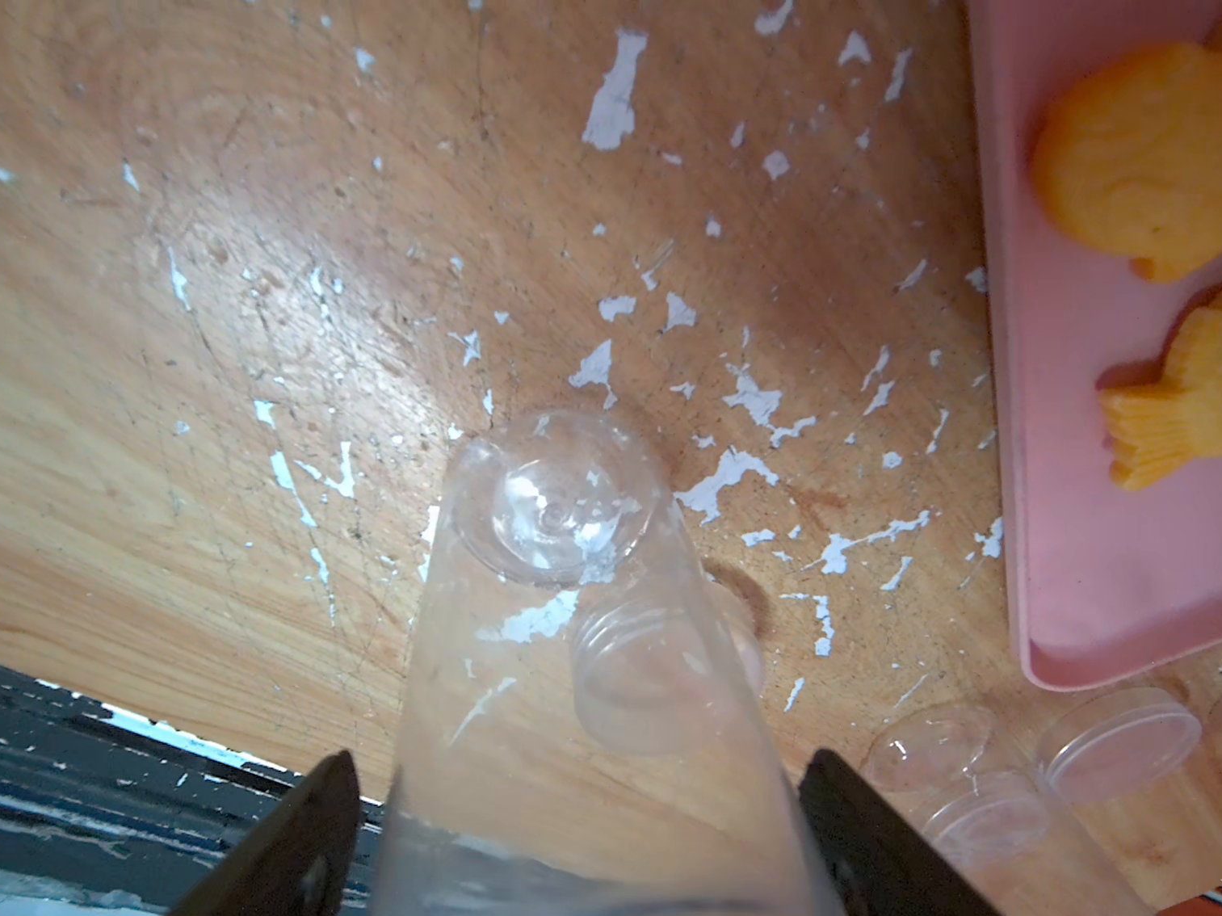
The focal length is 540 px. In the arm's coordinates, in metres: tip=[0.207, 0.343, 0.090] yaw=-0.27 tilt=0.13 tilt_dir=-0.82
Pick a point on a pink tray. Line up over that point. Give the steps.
Pink tray: at (1140, 577)
Where the gripper would land: (557, 518)
Error right in the image ~ 0.212 m
Error up in the image ~ -0.038 m
Image right, in the arm's axes = (cos(yaw), sin(yaw)) = (cos(-0.27), sin(-0.27)) = (0.964, -0.267)
Image up, in the arm's axes = (-sin(yaw), cos(yaw)) = (0.267, 0.964)
Move = error right * image right + error up * image up = 0.212 * (0.964, -0.267) + (-0.038) * (0.267, 0.964) = (0.194, -0.093) m
New position = tip + move = (0.207, 0.343) + (0.194, -0.093) = (0.401, 0.250) m
Length of the move = sqrt(0.194**2 + (-0.093)**2) = 0.215 m
Lined up already (within 0.02 m)? 0.215 >= 0.02, so no
